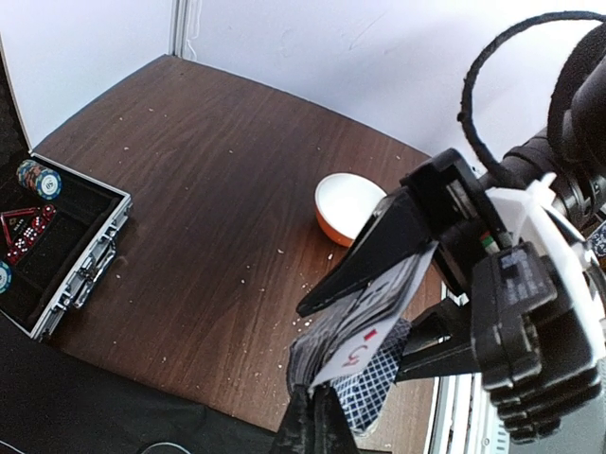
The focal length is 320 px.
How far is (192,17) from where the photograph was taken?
0.607 meters

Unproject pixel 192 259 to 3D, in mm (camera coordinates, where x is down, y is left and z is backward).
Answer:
(28, 144, -366)

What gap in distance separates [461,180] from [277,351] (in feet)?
0.915

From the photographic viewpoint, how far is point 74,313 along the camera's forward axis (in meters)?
0.279

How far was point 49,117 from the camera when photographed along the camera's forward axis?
38.6 cm

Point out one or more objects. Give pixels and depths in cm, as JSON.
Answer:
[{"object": "open case", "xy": [57, 246], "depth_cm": 29.9}]

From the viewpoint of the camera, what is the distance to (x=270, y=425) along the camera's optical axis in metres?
0.284

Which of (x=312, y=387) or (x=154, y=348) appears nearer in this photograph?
(x=312, y=387)

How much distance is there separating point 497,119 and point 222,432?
0.744 m

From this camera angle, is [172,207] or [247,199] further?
[247,199]

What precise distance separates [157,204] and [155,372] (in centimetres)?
22.0

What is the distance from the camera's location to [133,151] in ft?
1.417

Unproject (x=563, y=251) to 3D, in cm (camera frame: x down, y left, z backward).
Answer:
(0.3, -5.9, -5.9)

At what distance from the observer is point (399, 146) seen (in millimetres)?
652

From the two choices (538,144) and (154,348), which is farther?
(154,348)

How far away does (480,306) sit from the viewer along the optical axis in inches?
2.60

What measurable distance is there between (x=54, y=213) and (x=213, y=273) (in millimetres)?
228

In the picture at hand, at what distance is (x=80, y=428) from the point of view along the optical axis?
0.685 ft
